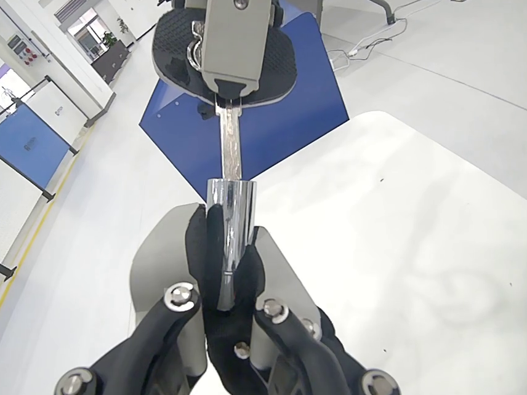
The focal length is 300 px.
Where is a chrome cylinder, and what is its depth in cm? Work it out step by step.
Location: (235, 196)
Endpoints: (225, 310), (232, 180)
Size in pixels = sqrt((232 - 225)**2 + (310 - 180)**2) = 130 px
Real size ~ 4.9 cm
Depth = focal length * real size / size in pixels = 300 * 4.9 / 130 = 11.3 cm
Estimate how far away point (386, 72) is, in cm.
171.2
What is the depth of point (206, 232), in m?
0.12
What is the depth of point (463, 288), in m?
0.31
